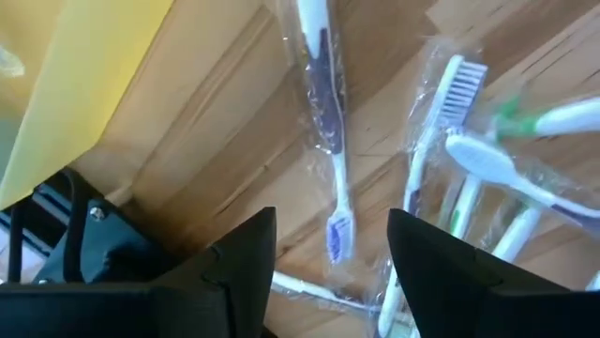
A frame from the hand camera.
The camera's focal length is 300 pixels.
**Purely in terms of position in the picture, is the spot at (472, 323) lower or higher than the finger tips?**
lower

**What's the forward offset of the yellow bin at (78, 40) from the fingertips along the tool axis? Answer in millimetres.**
24 millimetres

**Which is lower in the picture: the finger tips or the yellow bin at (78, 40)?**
the finger tips

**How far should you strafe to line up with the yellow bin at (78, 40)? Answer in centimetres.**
left by 9.3 centimetres

